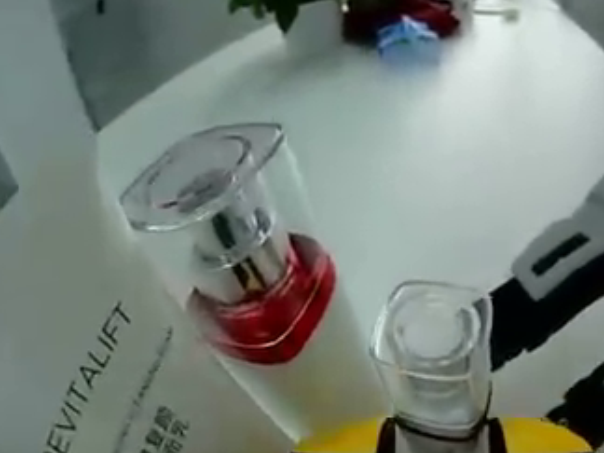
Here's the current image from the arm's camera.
Estimate the camera's range to pixel (x=235, y=442).
(A) 82 millimetres
(B) 18 millimetres
(C) 30 millimetres
(D) 50 millimetres
-> A
What's the distance from my viewpoint to pixel (x=219, y=273)?
(A) 365 millimetres
(B) 143 millimetres
(C) 229 millimetres
(D) 90 millimetres
-> D
Give the depth of pixel (x=578, y=366) relative to the camera.
(A) 167 millimetres
(B) 276 millimetres
-> A
In terms of distance from the camera, does pixel (x=260, y=114) exceed pixel (x=528, y=168)?
(A) No
(B) Yes
-> B
Camera-to-pixel (x=327, y=334) range?
(A) 172 millimetres
(B) 106 millimetres
-> B
is pixel (x=252, y=107) further away than 400 millimetres from cam
(A) Yes
(B) No
-> A
